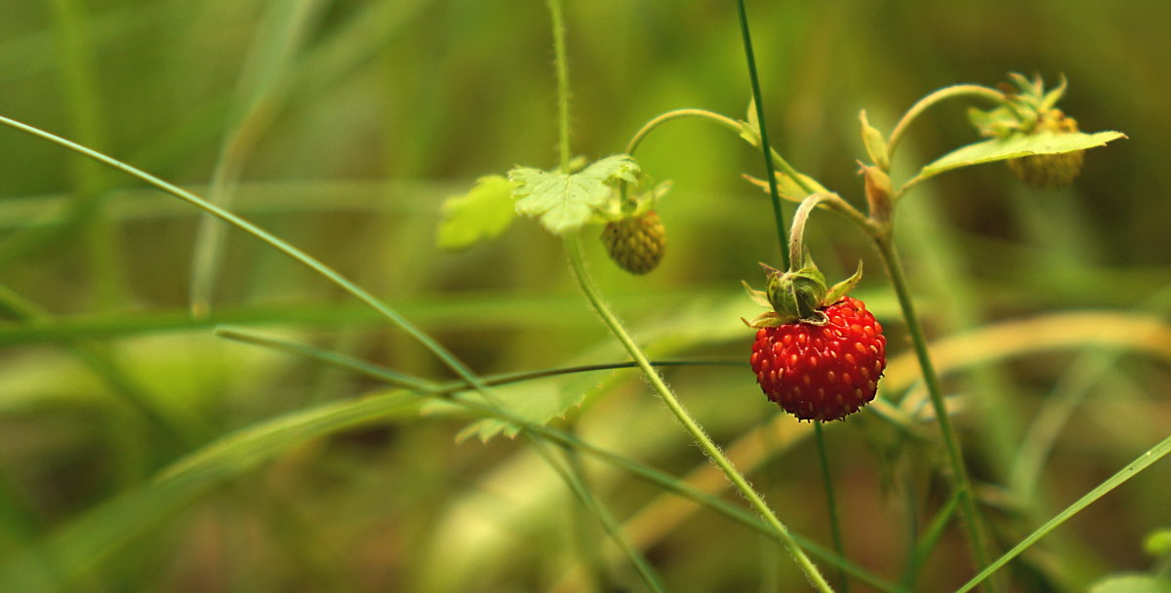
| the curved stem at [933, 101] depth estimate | 4.6 in. |
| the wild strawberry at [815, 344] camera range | 4.1 in. |
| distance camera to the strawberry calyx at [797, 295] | 4.2 in. |
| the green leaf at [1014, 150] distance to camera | 4.5 in. |
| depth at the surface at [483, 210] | 5.2 in. |
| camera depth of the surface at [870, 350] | 4.1 in. |
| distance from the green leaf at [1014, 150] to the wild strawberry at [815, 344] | 1.0 in. |
